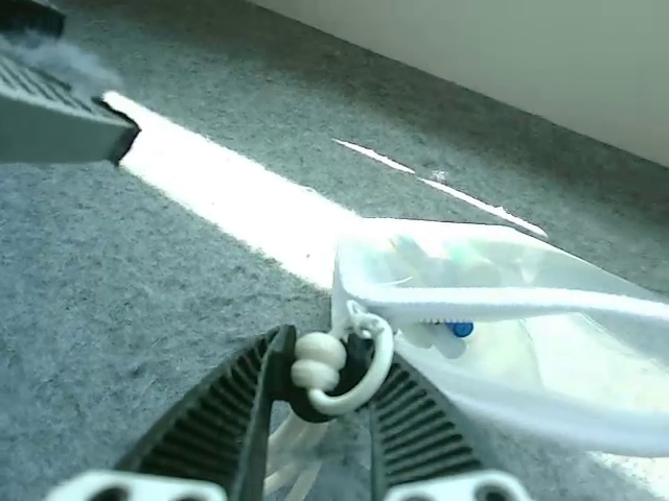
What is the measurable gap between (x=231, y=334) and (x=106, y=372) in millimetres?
66

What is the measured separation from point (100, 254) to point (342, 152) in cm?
19.7

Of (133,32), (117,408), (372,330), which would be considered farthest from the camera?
(133,32)

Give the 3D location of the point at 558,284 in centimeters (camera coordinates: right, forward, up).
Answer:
(14.3, 32.0, -2.3)

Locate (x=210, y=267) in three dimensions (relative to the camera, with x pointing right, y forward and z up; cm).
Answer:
(-8.6, 29.9, -1.1)

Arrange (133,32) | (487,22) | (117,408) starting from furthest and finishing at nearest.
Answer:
(133,32)
(487,22)
(117,408)

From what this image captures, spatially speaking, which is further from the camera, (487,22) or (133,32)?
(133,32)

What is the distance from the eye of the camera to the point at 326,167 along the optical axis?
378mm

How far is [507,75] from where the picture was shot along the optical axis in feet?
1.510

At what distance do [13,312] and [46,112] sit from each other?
0.154 meters

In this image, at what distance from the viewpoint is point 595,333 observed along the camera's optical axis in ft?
0.984

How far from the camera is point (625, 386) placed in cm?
27.7

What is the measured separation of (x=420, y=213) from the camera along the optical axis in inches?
13.99

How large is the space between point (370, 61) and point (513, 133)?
17.0 cm

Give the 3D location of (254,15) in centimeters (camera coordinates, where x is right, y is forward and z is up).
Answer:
(-10.5, 53.7, 26.8)

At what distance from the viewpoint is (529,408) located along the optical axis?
0.249 m

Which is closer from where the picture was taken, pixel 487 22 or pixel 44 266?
pixel 44 266

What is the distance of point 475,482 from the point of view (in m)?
0.074

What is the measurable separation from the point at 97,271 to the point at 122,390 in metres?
0.083

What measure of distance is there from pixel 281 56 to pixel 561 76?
0.272 meters

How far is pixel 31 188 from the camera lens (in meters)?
0.325

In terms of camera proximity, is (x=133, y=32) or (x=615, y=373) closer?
(x=615, y=373)

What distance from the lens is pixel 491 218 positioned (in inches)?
14.21
